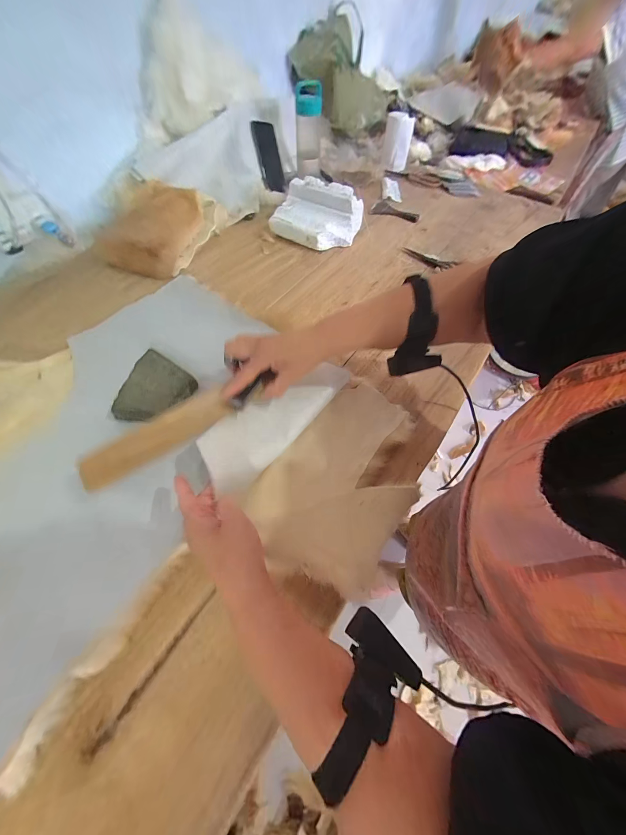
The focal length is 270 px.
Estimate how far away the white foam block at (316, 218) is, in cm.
67.6
